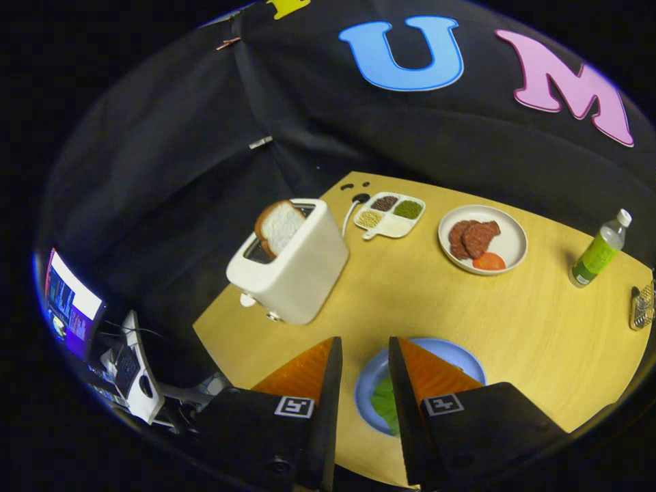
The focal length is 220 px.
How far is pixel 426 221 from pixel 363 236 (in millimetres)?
169

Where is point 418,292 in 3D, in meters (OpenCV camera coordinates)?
(0.173, 0.103, 0.399)

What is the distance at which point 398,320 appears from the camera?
374 mm

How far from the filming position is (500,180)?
0.47 meters

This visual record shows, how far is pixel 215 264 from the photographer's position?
89.5 centimetres

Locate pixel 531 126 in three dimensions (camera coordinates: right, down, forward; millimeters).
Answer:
(450, -340, 277)

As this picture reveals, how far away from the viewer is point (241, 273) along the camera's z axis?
34.9 cm

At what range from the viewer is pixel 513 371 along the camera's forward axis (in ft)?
0.70

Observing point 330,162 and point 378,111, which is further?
point 330,162

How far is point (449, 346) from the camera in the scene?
0.28 metres

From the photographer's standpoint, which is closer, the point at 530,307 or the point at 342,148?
the point at 530,307

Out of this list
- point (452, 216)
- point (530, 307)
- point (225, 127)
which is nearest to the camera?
point (530, 307)

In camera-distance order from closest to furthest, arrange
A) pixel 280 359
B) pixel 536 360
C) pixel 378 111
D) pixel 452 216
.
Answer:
pixel 536 360, pixel 280 359, pixel 452 216, pixel 378 111

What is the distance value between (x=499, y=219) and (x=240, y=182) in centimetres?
93.9

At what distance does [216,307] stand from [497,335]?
67.7 cm

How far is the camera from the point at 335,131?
0.74m

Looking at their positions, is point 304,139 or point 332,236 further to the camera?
point 304,139

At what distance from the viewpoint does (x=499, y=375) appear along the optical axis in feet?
0.73

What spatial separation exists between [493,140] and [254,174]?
89.8 centimetres

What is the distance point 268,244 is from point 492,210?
512mm

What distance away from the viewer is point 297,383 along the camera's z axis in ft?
0.29

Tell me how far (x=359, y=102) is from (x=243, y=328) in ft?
2.61

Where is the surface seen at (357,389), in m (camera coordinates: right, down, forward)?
(0.033, 0.252, 0.275)
